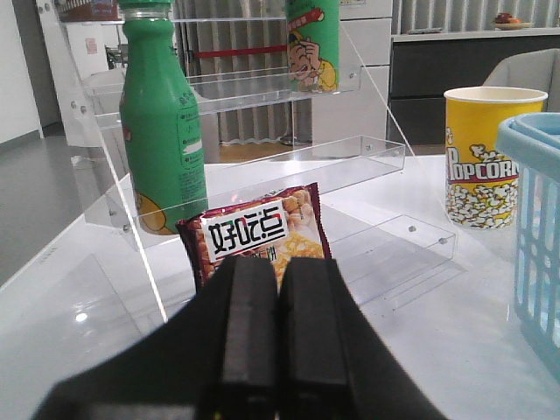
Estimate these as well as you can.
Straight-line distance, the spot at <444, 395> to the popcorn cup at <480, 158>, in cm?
32.1 cm
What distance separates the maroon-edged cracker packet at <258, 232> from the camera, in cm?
37.3 cm
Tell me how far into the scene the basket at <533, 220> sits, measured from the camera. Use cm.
34.3 cm
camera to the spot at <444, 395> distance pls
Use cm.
32.8 cm
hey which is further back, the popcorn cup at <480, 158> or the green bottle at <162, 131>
the popcorn cup
